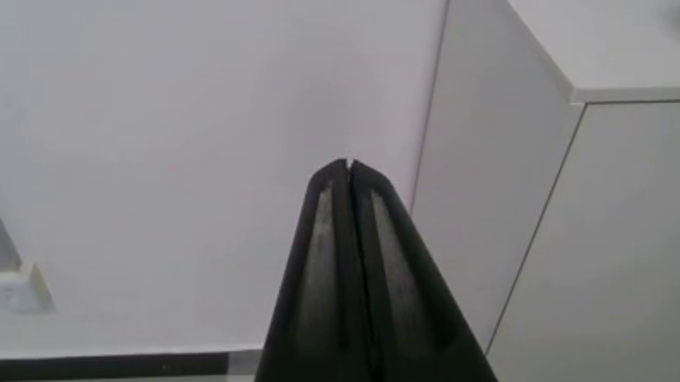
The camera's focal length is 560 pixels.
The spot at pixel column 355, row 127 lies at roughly 642 millimeters from the camera.
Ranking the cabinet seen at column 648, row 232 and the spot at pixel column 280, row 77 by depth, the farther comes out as the spot at pixel column 280, row 77.
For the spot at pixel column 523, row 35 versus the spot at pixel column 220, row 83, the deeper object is the spot at pixel column 220, row 83.
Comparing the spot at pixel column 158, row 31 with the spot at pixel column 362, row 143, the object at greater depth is the spot at pixel column 362, row 143.
